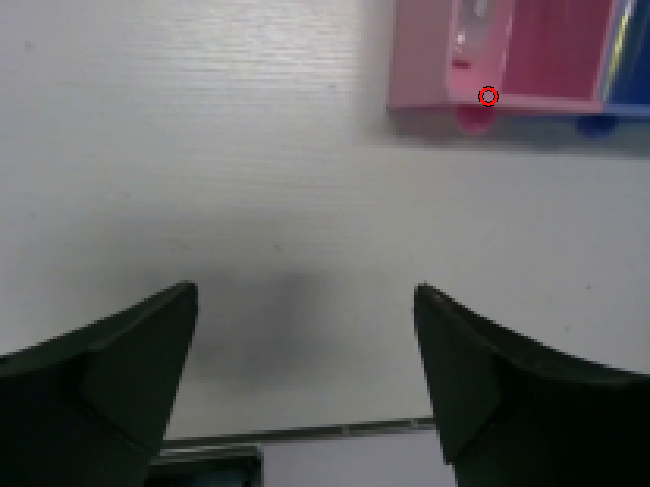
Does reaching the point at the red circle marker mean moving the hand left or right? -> Looks like right.
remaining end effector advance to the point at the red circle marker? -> 0.071 m more.
